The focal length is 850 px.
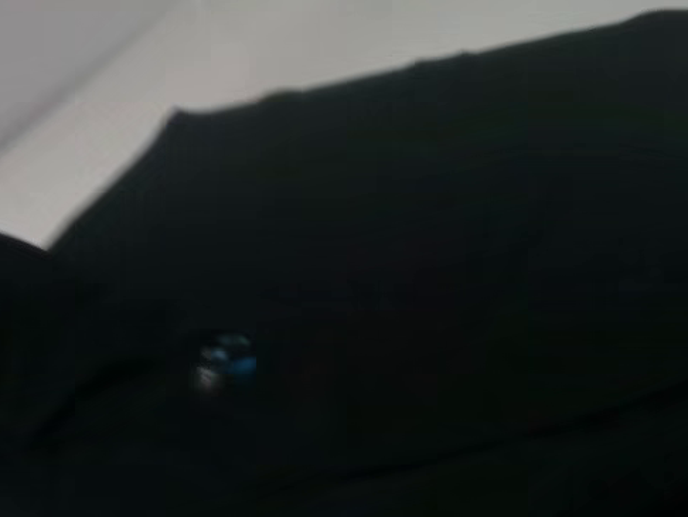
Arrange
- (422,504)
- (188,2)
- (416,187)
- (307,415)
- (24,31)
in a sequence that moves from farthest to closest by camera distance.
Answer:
(188,2) → (24,31) → (416,187) → (307,415) → (422,504)

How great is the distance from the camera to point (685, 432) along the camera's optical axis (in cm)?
28.0

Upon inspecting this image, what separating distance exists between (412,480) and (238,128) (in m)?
0.430

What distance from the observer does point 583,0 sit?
23.28 inches

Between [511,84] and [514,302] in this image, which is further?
[511,84]

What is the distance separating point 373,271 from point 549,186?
99mm

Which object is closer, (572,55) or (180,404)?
(180,404)

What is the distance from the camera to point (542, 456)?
299mm

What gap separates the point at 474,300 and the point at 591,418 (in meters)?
0.094

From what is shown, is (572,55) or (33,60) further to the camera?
(33,60)

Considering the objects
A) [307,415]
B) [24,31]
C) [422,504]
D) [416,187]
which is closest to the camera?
[422,504]

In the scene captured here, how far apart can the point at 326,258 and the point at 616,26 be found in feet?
0.798

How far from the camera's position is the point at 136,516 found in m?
0.366

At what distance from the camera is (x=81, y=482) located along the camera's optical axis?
0.401 meters

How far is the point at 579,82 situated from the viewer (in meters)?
0.505

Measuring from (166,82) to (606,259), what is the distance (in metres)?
0.629

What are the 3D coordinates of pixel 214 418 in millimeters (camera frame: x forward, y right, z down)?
(398, -60, 74)

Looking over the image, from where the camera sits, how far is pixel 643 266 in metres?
0.356

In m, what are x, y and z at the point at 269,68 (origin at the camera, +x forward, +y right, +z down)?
(0.777, -0.067, -0.171)

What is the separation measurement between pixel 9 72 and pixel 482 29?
60.0 cm

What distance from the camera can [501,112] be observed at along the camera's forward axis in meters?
0.519

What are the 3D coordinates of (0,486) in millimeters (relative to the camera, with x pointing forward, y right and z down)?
(427, -168, 112)

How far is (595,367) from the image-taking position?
323 millimetres
